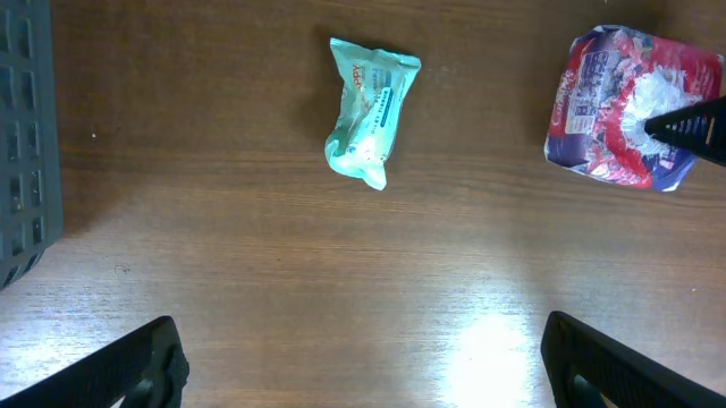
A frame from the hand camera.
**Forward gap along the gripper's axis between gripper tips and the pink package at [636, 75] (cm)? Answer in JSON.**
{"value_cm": 27.2}

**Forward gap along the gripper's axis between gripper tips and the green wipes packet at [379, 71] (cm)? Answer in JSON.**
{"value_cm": 26.0}

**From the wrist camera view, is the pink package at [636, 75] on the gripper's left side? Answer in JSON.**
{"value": false}

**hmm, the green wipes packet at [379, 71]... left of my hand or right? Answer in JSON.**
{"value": "right"}

